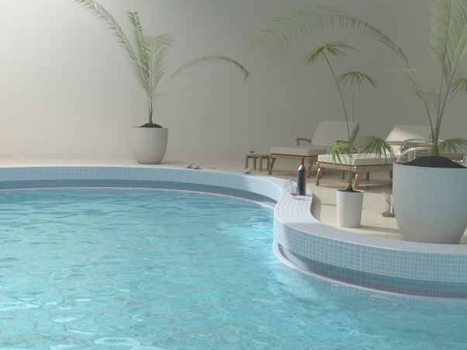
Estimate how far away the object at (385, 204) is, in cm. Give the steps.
Opposite edges: (386, 192), (386, 217)
Physical span ≈ 25.2 cm
Span in pixels = 217 - 192 = 25 px
Focal length ≈ 690 px
Distance from the camera = focal length × physical span / span in pixels = 690 × 25.2 / 25 = 695.5 cm
